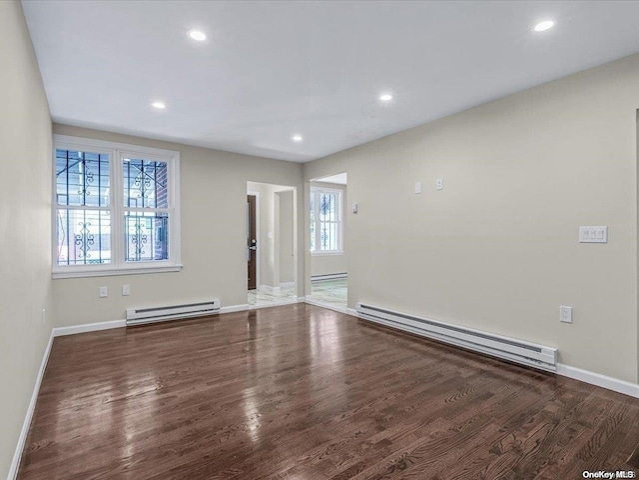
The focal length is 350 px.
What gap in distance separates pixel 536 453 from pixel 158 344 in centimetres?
354

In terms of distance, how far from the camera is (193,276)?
5105mm

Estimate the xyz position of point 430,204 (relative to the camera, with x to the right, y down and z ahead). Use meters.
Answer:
(1.32, -0.42, 4.09)

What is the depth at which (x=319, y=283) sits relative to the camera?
8.60 meters

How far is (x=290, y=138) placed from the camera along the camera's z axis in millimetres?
4730

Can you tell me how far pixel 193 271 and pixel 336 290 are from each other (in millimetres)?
3348

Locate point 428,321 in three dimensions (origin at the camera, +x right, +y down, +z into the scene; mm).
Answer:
(1264, 941, 4004)

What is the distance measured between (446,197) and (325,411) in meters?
2.67

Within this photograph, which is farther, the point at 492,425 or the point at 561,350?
the point at 561,350

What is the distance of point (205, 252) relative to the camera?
206 inches

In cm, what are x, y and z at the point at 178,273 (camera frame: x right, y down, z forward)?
(-203, 48, 498)

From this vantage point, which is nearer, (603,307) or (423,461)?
(423,461)

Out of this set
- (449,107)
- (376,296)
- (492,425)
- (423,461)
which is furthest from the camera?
(376,296)

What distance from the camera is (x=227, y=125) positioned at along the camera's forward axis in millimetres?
4180

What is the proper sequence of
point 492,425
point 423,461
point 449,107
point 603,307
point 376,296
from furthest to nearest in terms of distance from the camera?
point 376,296, point 449,107, point 603,307, point 492,425, point 423,461

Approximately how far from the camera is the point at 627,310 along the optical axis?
8.54ft

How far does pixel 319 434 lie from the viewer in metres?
2.08

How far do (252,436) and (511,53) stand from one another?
10.4 feet

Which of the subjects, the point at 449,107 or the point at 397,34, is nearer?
the point at 397,34

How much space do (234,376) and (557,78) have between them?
3.74 m

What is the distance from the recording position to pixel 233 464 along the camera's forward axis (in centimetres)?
180

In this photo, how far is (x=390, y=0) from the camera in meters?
2.01

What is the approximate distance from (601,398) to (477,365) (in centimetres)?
89
